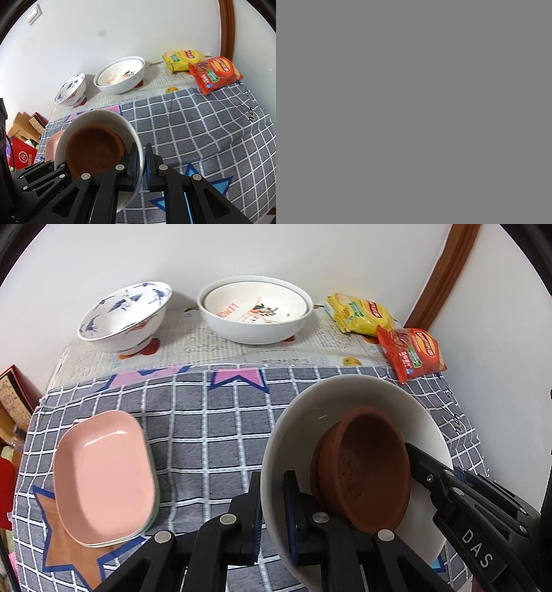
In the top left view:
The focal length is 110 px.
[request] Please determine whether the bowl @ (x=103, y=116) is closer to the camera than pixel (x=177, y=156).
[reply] Yes
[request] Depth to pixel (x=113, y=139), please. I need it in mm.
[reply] 115 millimeters or so.
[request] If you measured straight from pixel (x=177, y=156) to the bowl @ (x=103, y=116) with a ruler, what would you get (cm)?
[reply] About 16.0 centimeters apart.
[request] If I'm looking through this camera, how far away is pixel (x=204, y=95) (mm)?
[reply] 275 millimeters or so.
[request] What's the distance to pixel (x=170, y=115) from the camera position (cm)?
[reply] Its depth is about 27.0 centimeters.
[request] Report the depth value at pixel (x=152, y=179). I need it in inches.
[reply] It's roughly 2.6 inches from the lens.
